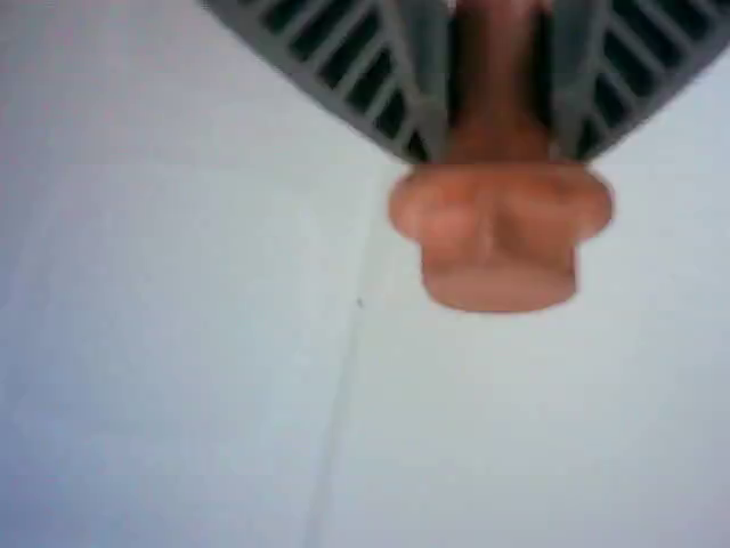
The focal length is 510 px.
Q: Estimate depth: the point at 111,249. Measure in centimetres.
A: About 22.2 centimetres.
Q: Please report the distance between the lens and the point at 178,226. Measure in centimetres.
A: About 21.7 centimetres.
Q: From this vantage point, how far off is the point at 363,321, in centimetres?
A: About 22.4 centimetres.
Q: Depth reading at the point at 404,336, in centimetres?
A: About 22.5 centimetres.
